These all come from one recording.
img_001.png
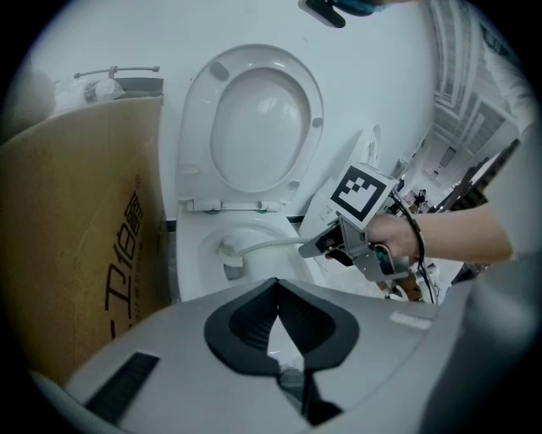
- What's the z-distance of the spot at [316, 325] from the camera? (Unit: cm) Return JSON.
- {"answer_cm": 5.7}
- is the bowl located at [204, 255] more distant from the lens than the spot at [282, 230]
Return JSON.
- {"answer": false}
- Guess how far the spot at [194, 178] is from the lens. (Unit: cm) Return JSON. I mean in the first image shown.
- {"answer_cm": 25.6}
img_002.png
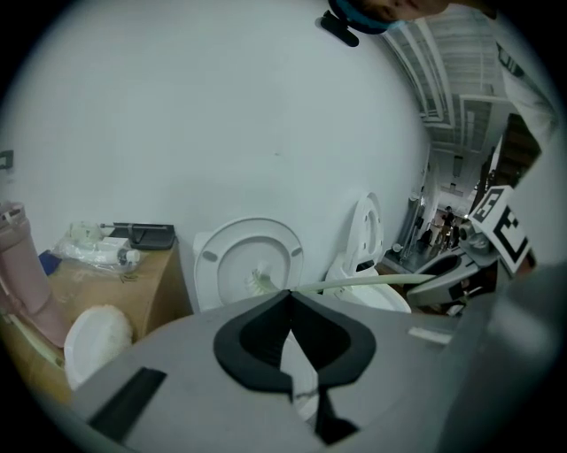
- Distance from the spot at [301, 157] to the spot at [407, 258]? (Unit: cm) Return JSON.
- {"answer_cm": 223.5}
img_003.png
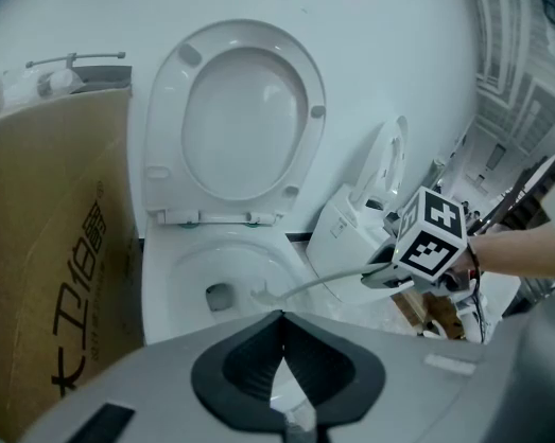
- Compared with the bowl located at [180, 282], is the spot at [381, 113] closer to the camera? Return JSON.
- {"answer": false}
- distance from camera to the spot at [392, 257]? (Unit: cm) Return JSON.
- {"answer_cm": 25.9}
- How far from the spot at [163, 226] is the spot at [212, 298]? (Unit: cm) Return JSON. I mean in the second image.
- {"answer_cm": 34.7}
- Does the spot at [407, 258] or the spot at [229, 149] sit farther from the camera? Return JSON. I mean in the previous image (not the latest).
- {"answer": "spot at [407, 258]"}
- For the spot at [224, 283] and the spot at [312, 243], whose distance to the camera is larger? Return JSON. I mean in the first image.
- {"answer": "spot at [224, 283]"}
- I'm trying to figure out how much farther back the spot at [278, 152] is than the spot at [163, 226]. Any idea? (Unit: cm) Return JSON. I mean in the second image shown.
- {"answer_cm": 13.6}
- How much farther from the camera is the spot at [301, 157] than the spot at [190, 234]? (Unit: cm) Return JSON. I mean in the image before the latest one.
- {"answer_cm": 11.0}
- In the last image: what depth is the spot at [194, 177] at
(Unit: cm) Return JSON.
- {"answer_cm": 29.4}
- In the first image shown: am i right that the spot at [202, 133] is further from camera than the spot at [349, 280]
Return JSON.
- {"answer": false}
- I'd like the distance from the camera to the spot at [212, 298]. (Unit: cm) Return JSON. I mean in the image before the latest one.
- {"answer_cm": 35.1}
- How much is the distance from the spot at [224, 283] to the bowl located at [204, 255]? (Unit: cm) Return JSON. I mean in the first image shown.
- {"answer_cm": 13.0}
